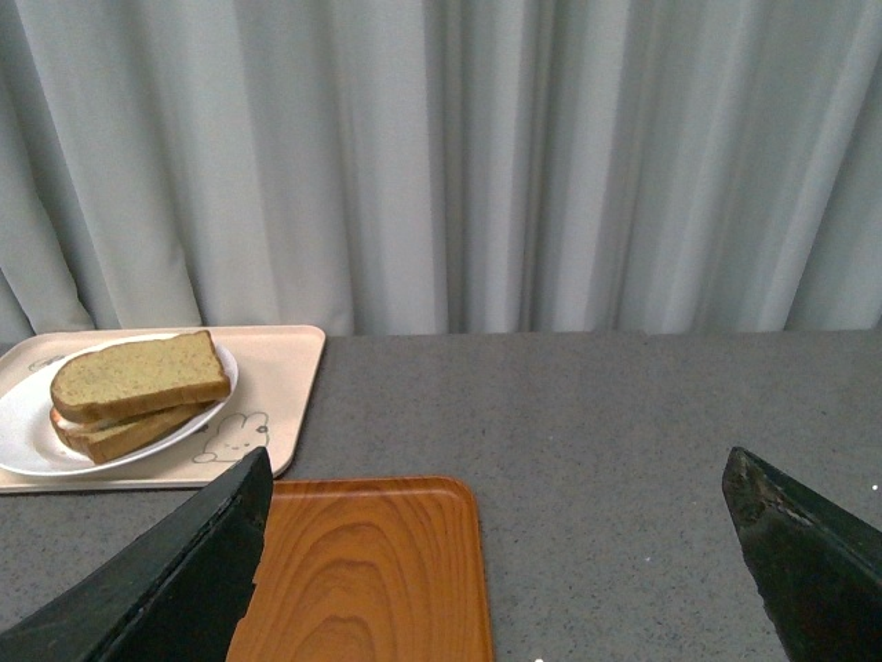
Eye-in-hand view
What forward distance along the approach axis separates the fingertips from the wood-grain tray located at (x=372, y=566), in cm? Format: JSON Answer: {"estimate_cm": 19.2}
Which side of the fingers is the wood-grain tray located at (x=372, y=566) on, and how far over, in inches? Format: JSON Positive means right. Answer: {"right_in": -2.4}
